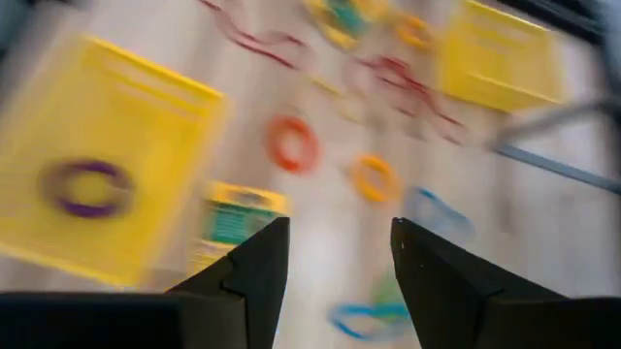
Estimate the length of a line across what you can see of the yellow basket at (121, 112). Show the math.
True size ≈ 16.6 cm
Edge pixels: (48, 264), (140, 58)
Size in the image = √((140 - 48)² + (264 - 58)²) = 226 px
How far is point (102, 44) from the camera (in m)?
0.23
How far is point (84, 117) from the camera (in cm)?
26.1
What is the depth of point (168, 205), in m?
0.27
